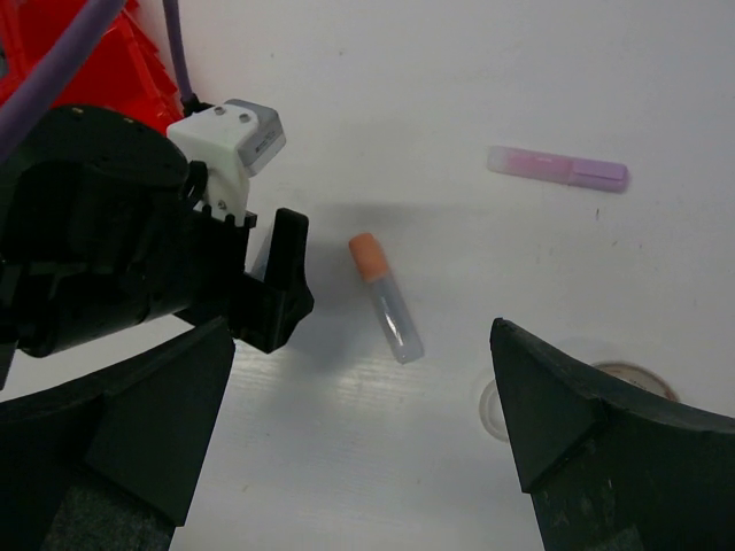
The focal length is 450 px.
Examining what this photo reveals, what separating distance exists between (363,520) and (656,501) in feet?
1.093

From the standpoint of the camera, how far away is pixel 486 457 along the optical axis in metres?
0.345

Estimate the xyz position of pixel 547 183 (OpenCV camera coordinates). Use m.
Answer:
(0.151, -0.079, 0.400)

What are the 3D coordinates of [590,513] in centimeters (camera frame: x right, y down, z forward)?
(3.8, 4.3, 7.9)

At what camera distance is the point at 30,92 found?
0.388ft

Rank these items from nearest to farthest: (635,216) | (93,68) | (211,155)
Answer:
(211,155)
(635,216)
(93,68)

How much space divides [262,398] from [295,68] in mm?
349

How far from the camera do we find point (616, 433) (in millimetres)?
71

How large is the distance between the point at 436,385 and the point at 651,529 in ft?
1.007

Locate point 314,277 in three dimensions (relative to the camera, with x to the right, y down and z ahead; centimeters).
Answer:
(-5.8, 0.5, 41.6)

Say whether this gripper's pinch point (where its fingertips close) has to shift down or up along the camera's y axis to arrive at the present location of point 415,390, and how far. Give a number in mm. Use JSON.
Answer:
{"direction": "down", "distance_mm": 78}

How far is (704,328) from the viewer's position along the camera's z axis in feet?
1.121

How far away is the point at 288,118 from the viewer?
473mm

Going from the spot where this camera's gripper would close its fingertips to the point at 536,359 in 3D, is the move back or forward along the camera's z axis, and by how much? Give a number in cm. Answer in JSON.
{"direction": "back", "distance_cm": 4.3}

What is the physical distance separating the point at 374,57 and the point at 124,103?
0.295 meters

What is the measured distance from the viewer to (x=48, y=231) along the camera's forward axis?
17.7cm

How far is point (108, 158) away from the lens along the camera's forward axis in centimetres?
17.9

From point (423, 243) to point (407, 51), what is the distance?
21.7 cm

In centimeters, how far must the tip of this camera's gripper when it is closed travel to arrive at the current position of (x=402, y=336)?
23.7

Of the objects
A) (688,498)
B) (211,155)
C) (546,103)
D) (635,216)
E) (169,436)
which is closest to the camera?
(688,498)

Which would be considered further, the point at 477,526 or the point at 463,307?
the point at 463,307

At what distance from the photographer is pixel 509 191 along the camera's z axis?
404mm

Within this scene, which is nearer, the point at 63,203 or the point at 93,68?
the point at 63,203

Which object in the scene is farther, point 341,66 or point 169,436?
point 341,66

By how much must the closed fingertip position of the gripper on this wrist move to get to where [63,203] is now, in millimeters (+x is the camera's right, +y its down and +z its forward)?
(-117, -46, 26)

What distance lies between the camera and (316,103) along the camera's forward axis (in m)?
0.472

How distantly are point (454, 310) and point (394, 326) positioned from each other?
5.2 cm
